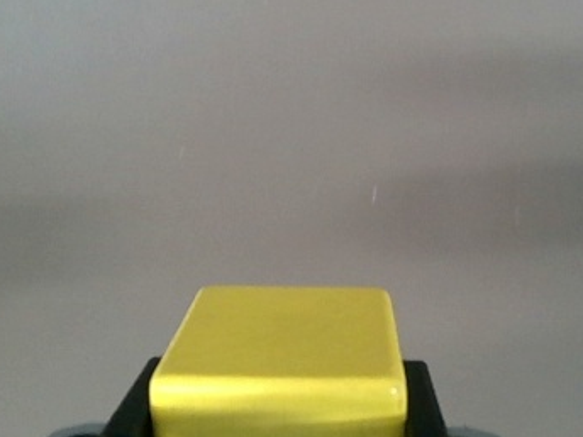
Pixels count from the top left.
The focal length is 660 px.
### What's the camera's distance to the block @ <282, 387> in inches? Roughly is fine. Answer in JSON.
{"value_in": 5}

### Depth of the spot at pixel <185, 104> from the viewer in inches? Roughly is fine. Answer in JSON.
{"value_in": 17}

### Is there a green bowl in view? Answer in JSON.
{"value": false}

